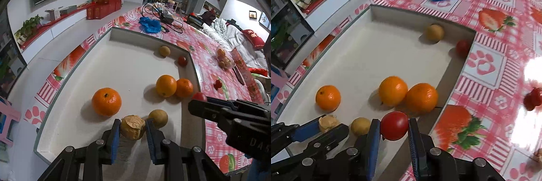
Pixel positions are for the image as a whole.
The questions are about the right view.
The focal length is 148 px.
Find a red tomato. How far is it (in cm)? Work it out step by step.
Pixel: (394, 125)
Edges: (380, 126), (408, 126)
Apparent span = 408 - 380 = 28 px
True span ~ 2.2 cm
Depth = focal length * true span / apparent span = 148 * 2.2 / 28 = 11.6 cm
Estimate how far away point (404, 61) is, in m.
0.22
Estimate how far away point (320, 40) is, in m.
1.27
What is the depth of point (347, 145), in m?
0.17
